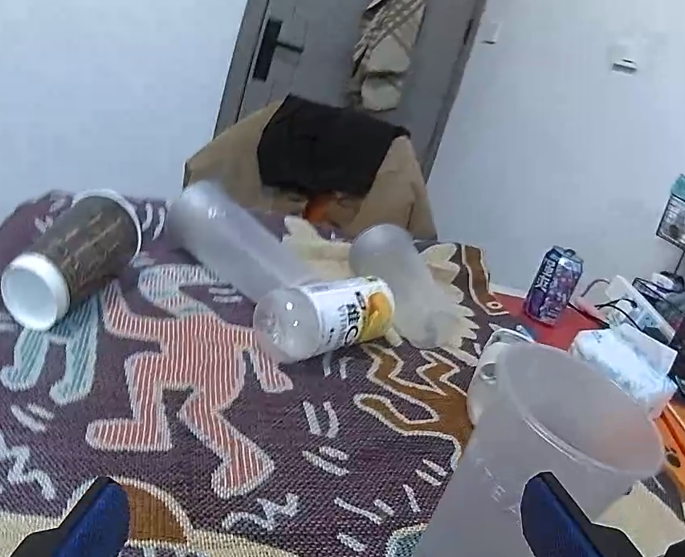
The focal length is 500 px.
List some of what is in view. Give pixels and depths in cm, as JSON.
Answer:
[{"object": "brown paper cup", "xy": [75, 261], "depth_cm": 36.3}, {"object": "yellow-label bottle", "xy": [332, 317], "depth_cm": 41.4}]

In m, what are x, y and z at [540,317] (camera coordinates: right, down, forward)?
(0.305, 0.053, 0.716)

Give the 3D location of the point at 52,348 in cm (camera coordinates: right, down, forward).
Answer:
(-22.9, 4.9, 34.0)

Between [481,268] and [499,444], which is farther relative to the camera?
[481,268]

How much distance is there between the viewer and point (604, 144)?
1.214 m

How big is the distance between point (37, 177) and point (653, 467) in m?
1.957

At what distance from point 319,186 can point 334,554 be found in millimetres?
958

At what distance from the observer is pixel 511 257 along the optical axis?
1.552 m

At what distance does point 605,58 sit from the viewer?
47.79 inches

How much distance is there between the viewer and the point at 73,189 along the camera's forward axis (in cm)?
165.4

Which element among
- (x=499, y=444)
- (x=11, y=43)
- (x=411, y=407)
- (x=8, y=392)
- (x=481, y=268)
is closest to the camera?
(x=499, y=444)

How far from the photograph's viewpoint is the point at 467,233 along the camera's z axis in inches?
70.49

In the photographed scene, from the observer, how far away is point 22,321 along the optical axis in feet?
1.142

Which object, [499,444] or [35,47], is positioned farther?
[35,47]

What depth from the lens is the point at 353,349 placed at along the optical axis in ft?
1.565

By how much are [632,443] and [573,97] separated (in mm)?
1435

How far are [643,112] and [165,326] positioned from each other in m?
1.262

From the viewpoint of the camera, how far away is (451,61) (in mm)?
1878
